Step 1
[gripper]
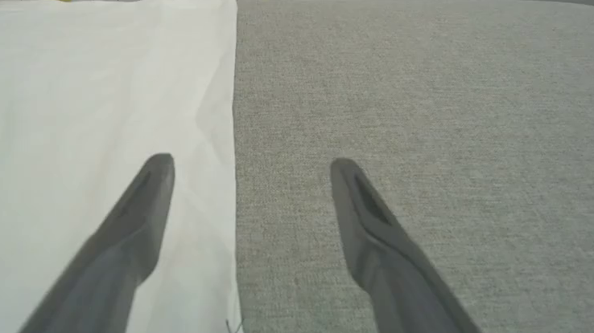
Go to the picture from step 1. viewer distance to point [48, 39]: 9.0 inches
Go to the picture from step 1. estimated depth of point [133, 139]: 6.7 inches
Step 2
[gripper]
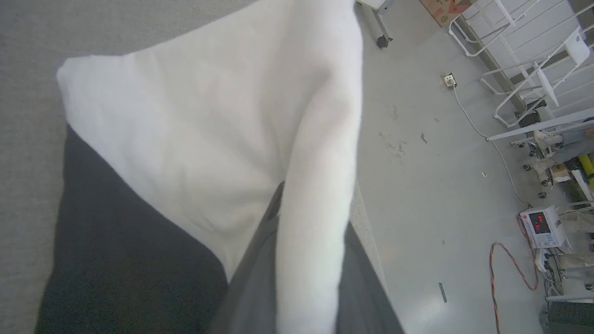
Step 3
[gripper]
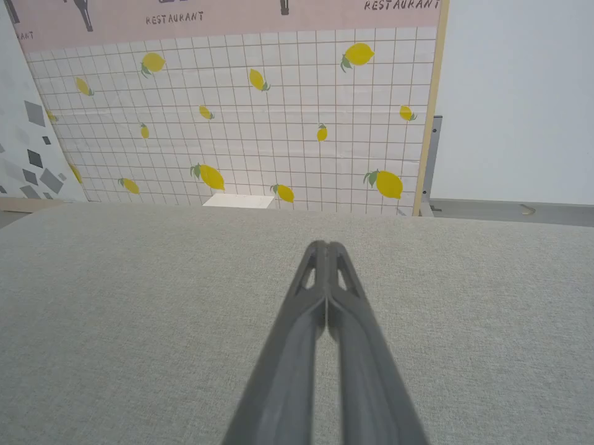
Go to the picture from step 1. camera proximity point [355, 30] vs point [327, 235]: point [327, 235]
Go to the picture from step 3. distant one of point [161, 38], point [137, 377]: point [161, 38]
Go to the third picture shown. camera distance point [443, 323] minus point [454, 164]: -29.5 inches
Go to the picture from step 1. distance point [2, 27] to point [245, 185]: 8.7 inches
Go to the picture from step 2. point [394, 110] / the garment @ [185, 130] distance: 47.9 inches
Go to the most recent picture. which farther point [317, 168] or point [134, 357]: point [317, 168]
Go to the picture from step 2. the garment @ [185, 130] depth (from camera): 5.3 inches
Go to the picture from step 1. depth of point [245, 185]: 6.4 inches
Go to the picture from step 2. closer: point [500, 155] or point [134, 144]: point [134, 144]
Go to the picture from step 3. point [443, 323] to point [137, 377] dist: 9.9 inches
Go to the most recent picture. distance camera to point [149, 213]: 19.9 inches
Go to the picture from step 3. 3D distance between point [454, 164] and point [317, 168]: 18.6 inches
